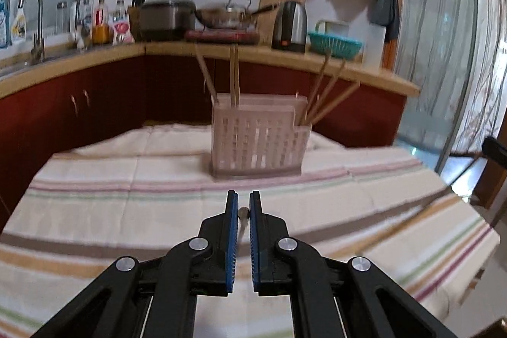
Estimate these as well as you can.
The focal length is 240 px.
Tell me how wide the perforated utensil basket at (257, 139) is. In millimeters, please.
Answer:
Maybe 179mm.
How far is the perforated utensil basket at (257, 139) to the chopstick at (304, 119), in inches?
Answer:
Around 3.9in.
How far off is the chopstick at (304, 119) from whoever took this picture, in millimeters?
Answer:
Close to 431mm.
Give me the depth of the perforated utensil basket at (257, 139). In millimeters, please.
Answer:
It's about 408mm away.
